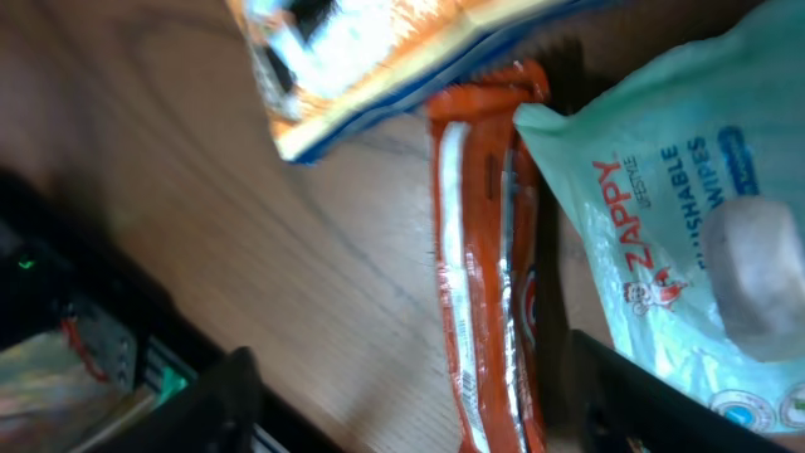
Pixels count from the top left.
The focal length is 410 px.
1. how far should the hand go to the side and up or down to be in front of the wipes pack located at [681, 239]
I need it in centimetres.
7 centimeters right, then 2 centimeters up
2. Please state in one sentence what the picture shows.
The picture shows a close view of packaged goods on a wooden-looking surface, with dark gripper tips in the foreground.
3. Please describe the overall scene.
Several packaged items lie on a brown wood-grained surface, including a long, shiny reddish-brown wrapper in the middle, a pale teal pack of Zappy wipes on the right and a blue, yellow and white packet at the top. A black-edged area with blurred items is visible at the lower left, and the dark tips of a gripper appear at the bottom.
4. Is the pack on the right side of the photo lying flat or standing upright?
The pack is lying flat on the surface.
